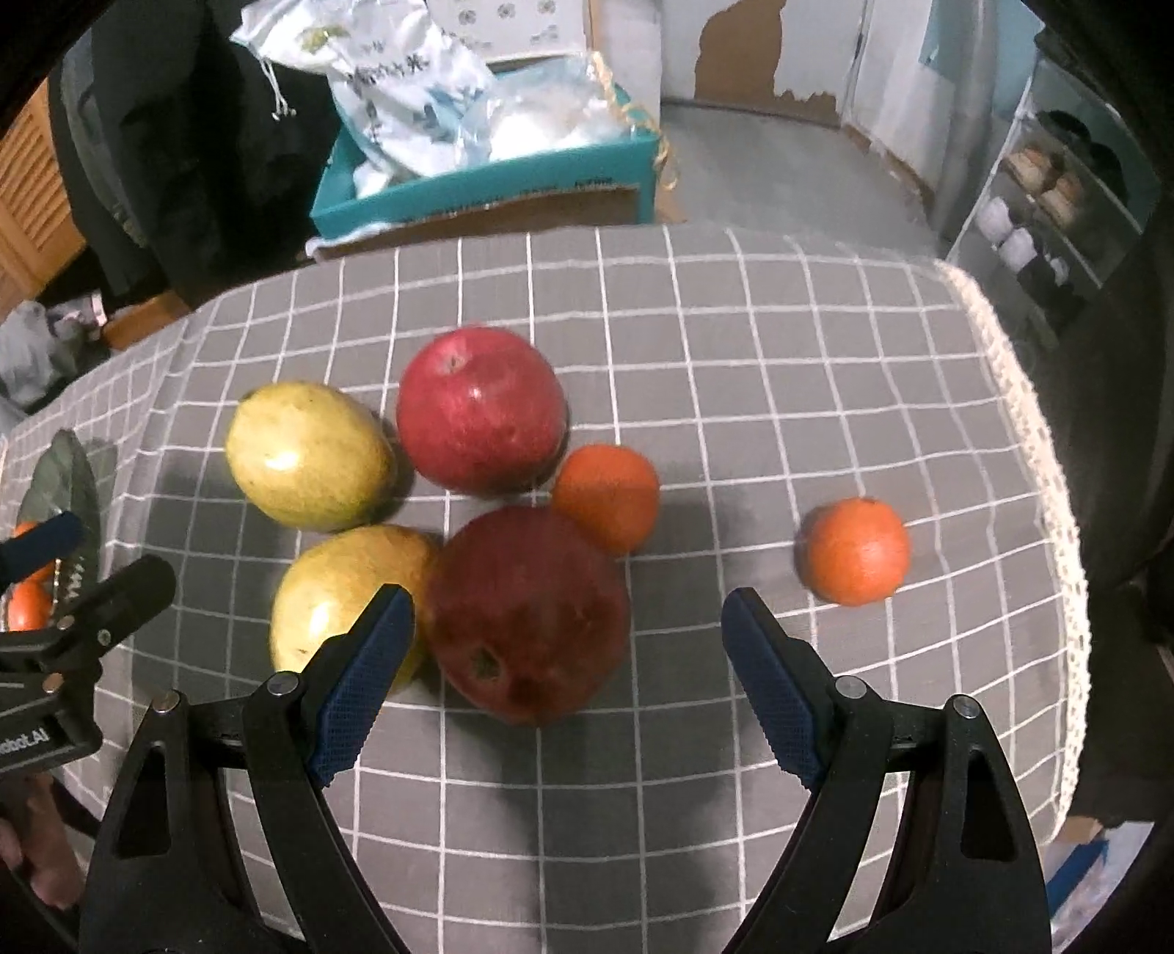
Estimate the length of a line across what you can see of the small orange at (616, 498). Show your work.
Physical span ≈ 4.1 cm
Edges: (561, 465), (655, 522)
Span in pixels = √((655 - 561)² + (522 - 465)²) = 110 px
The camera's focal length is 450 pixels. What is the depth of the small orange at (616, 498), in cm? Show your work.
Distance = focal length × physical span / span in pixels = 450 × 4.1 / 110 = 16.8 cm
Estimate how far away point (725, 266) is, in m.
0.226
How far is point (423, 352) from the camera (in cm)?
17.3
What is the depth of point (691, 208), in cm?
83.0
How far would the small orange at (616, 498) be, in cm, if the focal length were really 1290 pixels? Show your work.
Distance = focal length × physical span / span in pixels = 1290 × 4.1 / 110 = 48.1 cm
